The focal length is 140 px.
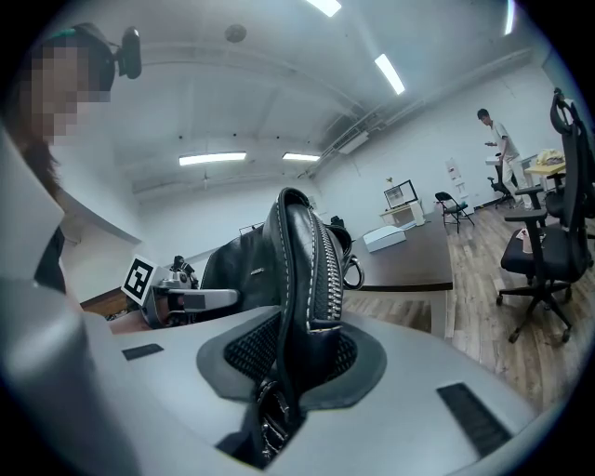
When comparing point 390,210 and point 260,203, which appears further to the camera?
point 260,203

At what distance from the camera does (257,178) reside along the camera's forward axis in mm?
3959

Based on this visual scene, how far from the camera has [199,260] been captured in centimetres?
274.0

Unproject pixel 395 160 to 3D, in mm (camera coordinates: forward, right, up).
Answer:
(3126, 2678, 2078)

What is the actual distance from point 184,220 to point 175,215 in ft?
0.885

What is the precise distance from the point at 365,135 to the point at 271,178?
3.064m

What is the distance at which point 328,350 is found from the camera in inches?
3.48

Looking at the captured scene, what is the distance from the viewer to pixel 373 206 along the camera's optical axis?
405.0 centimetres

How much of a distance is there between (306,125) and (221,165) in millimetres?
2261

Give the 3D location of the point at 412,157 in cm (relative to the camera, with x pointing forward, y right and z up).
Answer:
(276.9, 297.1, 204.1)

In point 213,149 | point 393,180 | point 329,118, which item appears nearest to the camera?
point 213,149

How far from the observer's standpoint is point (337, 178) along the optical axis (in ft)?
15.207

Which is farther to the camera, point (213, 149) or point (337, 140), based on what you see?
point (337, 140)

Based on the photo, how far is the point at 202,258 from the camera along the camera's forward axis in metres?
2.781

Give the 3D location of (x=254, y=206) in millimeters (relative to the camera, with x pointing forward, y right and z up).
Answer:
(3781, -1216, 816)

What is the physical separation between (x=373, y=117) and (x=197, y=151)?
12.798 feet

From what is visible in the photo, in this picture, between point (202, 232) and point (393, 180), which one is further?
point (393, 180)

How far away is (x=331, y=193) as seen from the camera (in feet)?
16.438

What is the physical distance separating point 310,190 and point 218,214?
3.335 m

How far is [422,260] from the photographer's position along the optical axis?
411mm

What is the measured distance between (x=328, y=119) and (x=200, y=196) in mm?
3742

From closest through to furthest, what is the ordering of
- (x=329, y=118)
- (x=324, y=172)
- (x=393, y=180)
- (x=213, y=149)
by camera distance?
(x=213, y=149), (x=329, y=118), (x=393, y=180), (x=324, y=172)

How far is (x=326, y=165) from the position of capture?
4769 millimetres
